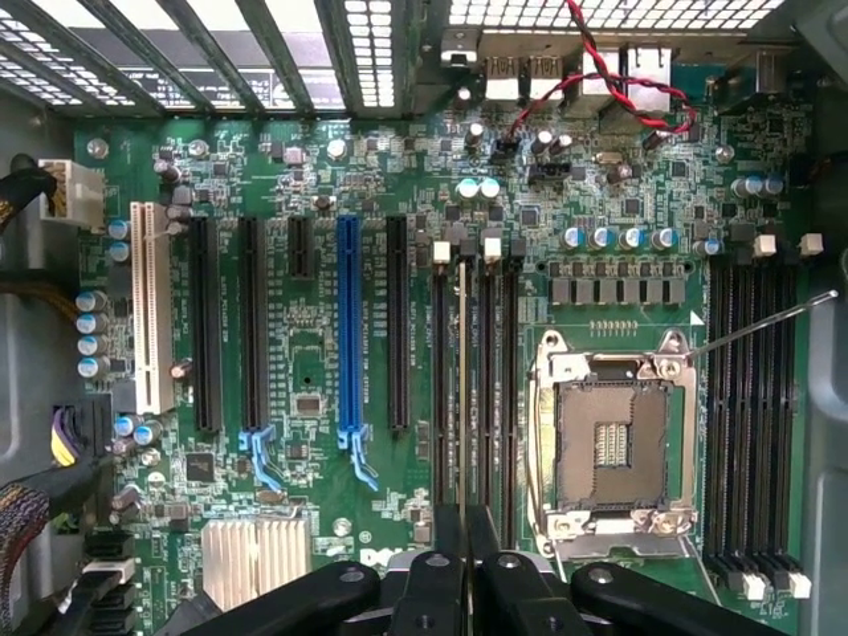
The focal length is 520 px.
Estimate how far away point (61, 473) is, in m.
0.17
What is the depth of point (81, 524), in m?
0.20
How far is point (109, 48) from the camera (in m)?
0.16
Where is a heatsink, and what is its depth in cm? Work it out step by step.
Pixel: (252, 555)
Edge pixels: (203, 566), (309, 562)
Span in the image = √((309 - 203)² + (566 - 562)²) = 106 px
Physical span ≈ 4.5 cm
Distance from the camera = focal length · physical span / span in the image = 520 · 4.5 / 106 = 22.1 cm
